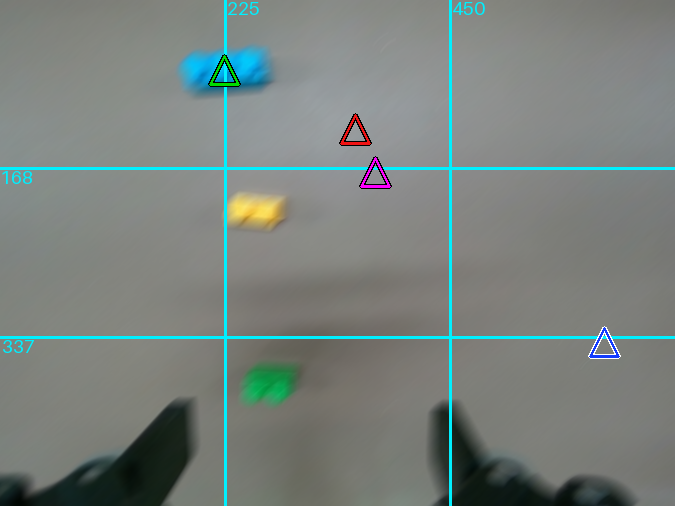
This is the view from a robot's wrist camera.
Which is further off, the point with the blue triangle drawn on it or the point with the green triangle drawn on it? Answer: The point with the blue triangle drawn on it
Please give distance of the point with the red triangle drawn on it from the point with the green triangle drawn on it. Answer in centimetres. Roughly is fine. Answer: 18 cm
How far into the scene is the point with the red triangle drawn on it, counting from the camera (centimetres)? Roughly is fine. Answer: 54 cm
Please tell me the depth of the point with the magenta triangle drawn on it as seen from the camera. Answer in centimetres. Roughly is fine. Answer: 55 cm
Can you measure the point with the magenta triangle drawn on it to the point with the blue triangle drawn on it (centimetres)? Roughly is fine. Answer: 42 cm
